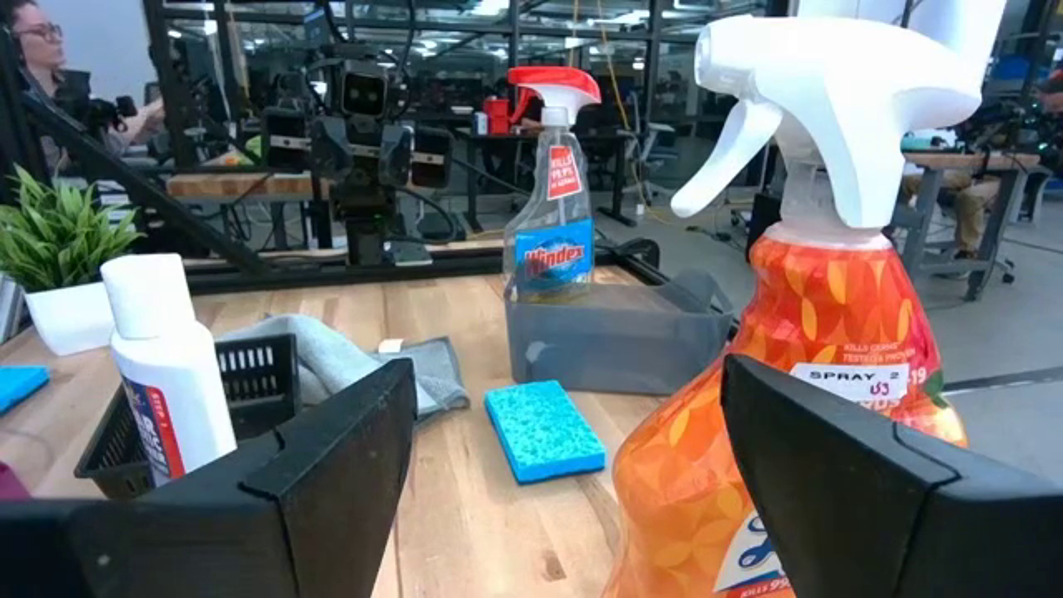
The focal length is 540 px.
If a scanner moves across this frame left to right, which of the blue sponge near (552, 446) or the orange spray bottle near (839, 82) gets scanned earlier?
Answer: the blue sponge
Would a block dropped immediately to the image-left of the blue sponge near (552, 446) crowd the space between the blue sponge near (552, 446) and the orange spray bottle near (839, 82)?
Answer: no
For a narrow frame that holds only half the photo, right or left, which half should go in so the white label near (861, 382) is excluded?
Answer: left
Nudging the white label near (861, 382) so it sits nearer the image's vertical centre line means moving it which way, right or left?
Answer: left
